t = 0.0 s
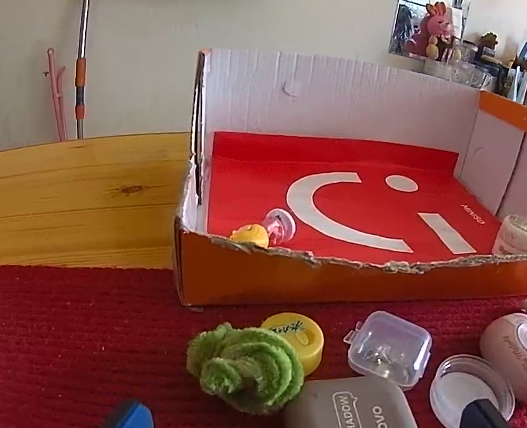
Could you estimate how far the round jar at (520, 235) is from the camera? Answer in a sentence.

The round jar at (520, 235) lies at roughly 21.9 centimetres from the camera.

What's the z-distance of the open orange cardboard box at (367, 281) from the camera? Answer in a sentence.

From the viewpoint of this photo, the open orange cardboard box at (367, 281) is 17.4 centimetres away.

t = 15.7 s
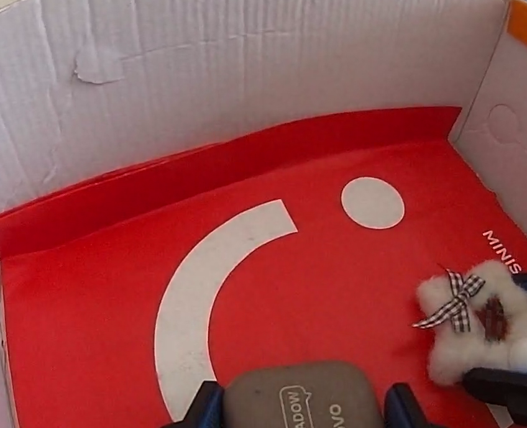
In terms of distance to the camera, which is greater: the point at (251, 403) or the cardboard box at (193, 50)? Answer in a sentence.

For the point at (251, 403) versus the cardboard box at (193, 50), the deeper object is the cardboard box at (193, 50).

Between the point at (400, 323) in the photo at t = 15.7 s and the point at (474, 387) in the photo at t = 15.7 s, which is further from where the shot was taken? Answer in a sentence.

From the camera's viewpoint, the farther of the point at (474, 387) in the photo at t = 15.7 s and the point at (400, 323) in the photo at t = 15.7 s is the point at (400, 323) in the photo at t = 15.7 s.

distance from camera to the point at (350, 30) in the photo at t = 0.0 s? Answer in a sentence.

The distance between the lens and the point at (350, 30) in the photo at t = 0.0 s is 114.9 centimetres.

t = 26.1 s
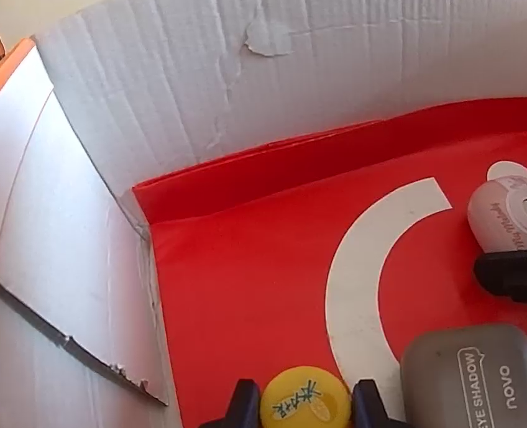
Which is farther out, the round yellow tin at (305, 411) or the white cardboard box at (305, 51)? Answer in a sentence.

Out of the round yellow tin at (305, 411) and the white cardboard box at (305, 51), the one further from the camera is the white cardboard box.

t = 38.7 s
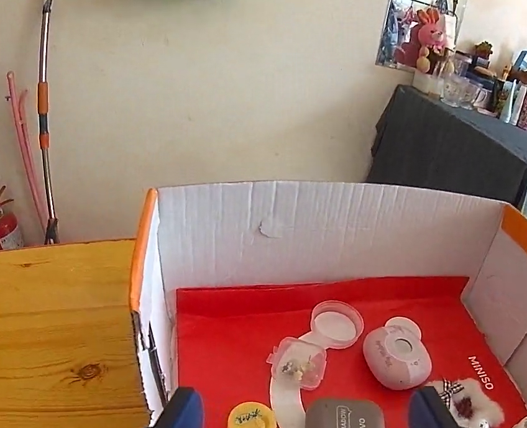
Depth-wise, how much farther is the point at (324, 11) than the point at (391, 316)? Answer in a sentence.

Taking the point at (391, 316) as the reference, the point at (324, 11) is farther away by 83.4 centimetres.

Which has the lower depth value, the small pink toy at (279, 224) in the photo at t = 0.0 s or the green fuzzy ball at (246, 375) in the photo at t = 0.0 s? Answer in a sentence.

Comparing the small pink toy at (279, 224) in the photo at t = 0.0 s with the green fuzzy ball at (246, 375) in the photo at t = 0.0 s, the nearer to the camera is the green fuzzy ball.

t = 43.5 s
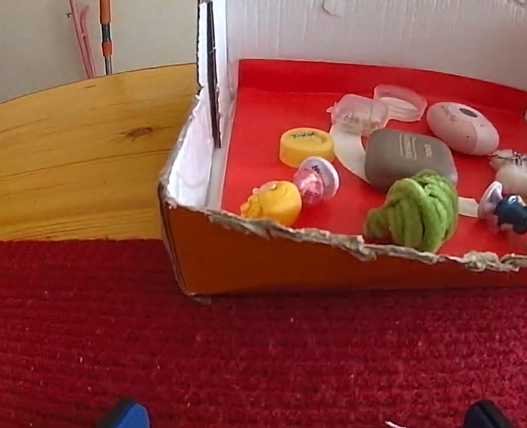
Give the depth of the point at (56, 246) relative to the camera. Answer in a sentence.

Seen from the camera, the point at (56, 246) lies at a depth of 16.7 centimetres.

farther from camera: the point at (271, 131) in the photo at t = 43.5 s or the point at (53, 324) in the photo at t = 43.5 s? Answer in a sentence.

Comparing the point at (53, 324) in the photo at t = 43.5 s and the point at (271, 131) in the photo at t = 43.5 s, the more distant object is the point at (271, 131) in the photo at t = 43.5 s.

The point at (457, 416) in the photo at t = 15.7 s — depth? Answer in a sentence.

The distance from the camera to the point at (457, 416) in the photo at t = 15.7 s is 11.5 centimetres.

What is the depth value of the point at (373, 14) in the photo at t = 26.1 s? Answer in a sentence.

The depth of the point at (373, 14) in the photo at t = 26.1 s is 13.2 centimetres.

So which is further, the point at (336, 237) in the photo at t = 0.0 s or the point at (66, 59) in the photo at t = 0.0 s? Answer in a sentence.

Between the point at (336, 237) in the photo at t = 0.0 s and the point at (66, 59) in the photo at t = 0.0 s, the more distant from the lens is the point at (66, 59) in the photo at t = 0.0 s.

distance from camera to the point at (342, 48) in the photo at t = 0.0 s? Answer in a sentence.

The range from the camera to the point at (342, 48) in the photo at t = 0.0 s is 118.6 centimetres.

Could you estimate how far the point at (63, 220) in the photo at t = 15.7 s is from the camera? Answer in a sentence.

The point at (63, 220) in the photo at t = 15.7 s is at a depth of 14.9 centimetres.

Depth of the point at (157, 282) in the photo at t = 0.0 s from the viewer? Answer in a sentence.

The point at (157, 282) in the photo at t = 0.0 s is at a depth of 20.7 centimetres.

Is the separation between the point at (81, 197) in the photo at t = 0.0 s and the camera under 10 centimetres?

no

